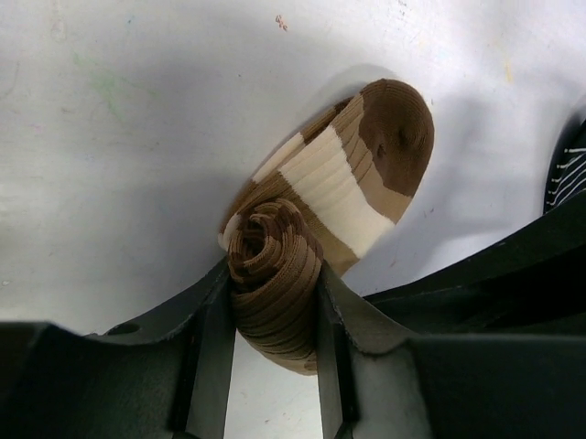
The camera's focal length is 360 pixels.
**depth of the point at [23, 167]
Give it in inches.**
The camera is 4.0 in from the point at [23, 167].

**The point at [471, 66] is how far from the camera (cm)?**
I'd say 19.4 cm.

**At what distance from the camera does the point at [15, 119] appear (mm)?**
About 96 mm.

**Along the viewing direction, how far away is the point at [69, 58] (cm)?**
Estimated at 9.8 cm.

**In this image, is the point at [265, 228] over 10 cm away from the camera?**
yes

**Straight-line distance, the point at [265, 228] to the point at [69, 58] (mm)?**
Just about 76 mm.

